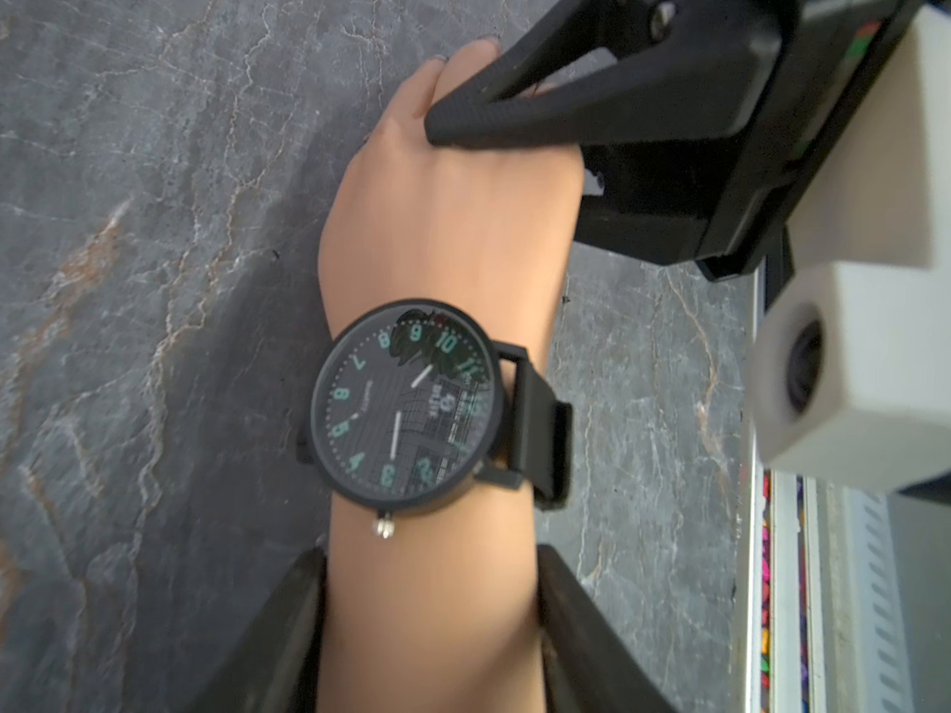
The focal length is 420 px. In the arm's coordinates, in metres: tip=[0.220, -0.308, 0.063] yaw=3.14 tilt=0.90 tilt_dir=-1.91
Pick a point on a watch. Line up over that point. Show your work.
Watch: at (402, 402)
Spot straight below the gripper: (417, 572)
Offset right in the picture ≈ -0.010 m
Offset up in the picture ≈ 0.033 m
Picture right, in the arm's axes = (cos(yaw), sin(yaw)) = (cos(3.14), sin(3.14)) = (-1.000, 0.002)
Picture up, in the arm's axes = (-sin(yaw), cos(yaw)) = (-0.002, -1.000)
Move = offset right × picture right + offset up × picture up = -0.010 × (-1.000, 0.002) + 0.033 × (-0.002, -1.000) = (0.010, -0.033) m
Target = tip + move = (0.220, -0.308) + (0.010, -0.033) = (0.230, -0.341) m
Distance to move = √(0.010² + (-0.033)²) = 0.034 m
Already lined up (within 0.02 m)? 0.034 ≥ 0.02, so no
